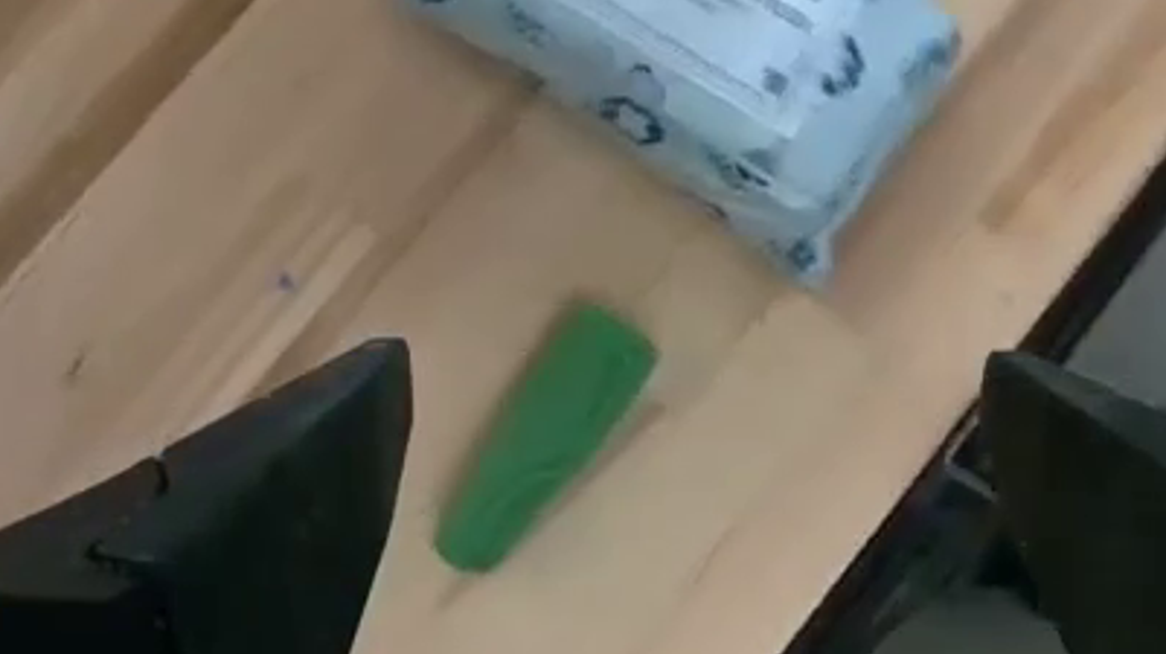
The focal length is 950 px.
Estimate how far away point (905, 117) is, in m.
0.355
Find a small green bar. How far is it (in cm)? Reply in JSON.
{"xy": [548, 437], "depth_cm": 33.5}
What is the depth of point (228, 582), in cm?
6.8
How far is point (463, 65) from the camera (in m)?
0.351
